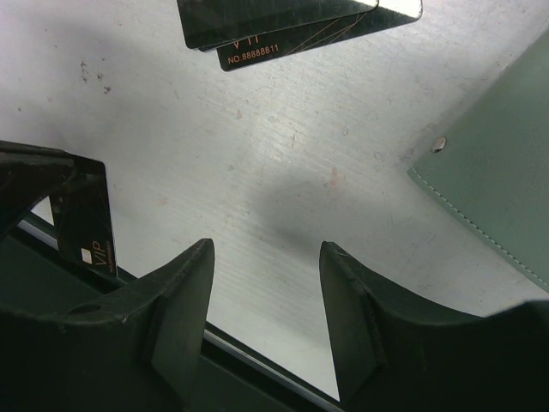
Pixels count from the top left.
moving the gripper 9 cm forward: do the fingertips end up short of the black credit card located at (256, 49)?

No.

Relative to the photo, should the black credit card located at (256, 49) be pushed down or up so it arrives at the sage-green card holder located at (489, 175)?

down

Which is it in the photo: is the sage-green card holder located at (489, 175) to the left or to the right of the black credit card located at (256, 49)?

right

